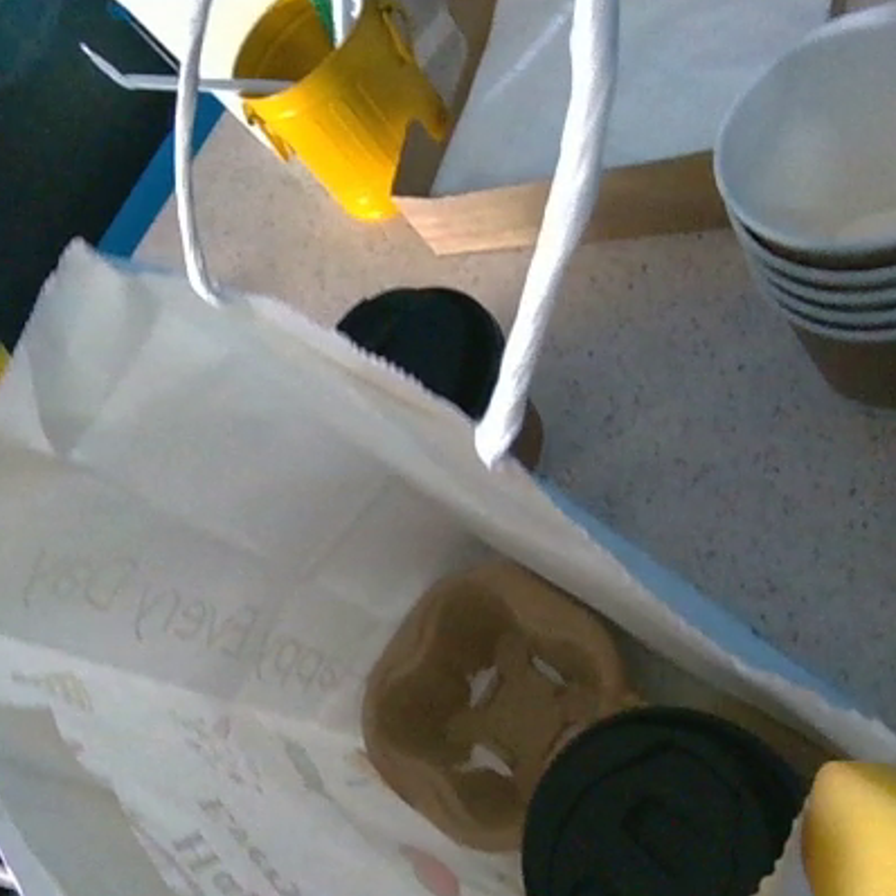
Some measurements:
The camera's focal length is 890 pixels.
Operator: In the picture, does the black lid sit to the left or to the right of the jaws of the gripper?
Robot: Right
Operator: Holding the gripper in place, does the beige pulp carrier have to shift left to align with it horizontally? Reply YES or NO.
Robot: YES
Operator: i need to know: does the beige pulp carrier go farther from the camera or closer to the camera when it's moved to the black lid?
Robot: Closer
Operator: Retreating from the black lid: gripper down or up in the image?
Robot: Up
